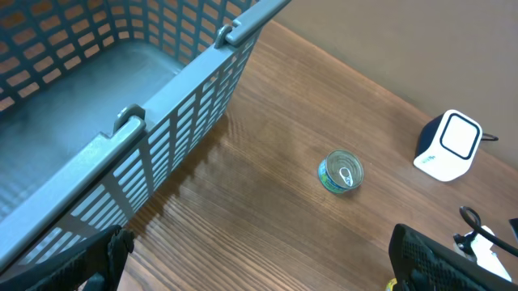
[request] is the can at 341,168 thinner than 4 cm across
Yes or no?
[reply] no
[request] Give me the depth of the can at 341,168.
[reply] 47.2 cm
